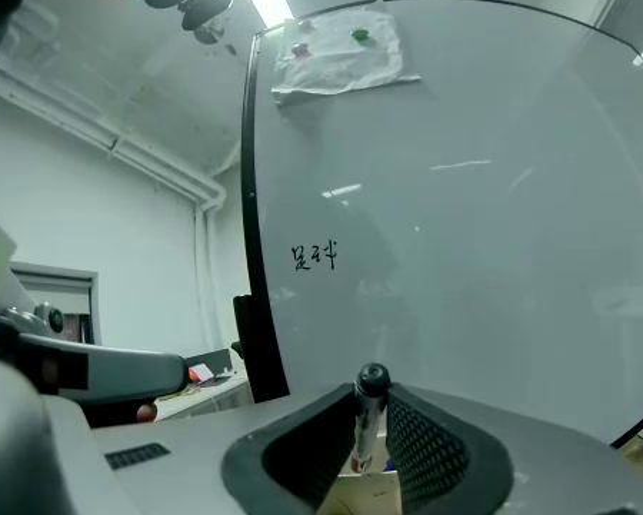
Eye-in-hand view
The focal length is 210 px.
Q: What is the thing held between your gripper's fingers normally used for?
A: Writing or drawing
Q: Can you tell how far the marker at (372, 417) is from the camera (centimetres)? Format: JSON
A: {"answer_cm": 8.9}
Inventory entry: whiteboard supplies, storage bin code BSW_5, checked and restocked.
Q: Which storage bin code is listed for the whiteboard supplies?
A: BSW_5
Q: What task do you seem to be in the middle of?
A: Writing on a whiteboard
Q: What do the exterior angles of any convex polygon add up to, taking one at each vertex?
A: They always add up to 360 degrees.
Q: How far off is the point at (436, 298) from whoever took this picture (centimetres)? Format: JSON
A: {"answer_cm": 17.7}
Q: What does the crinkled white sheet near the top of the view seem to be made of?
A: Paper
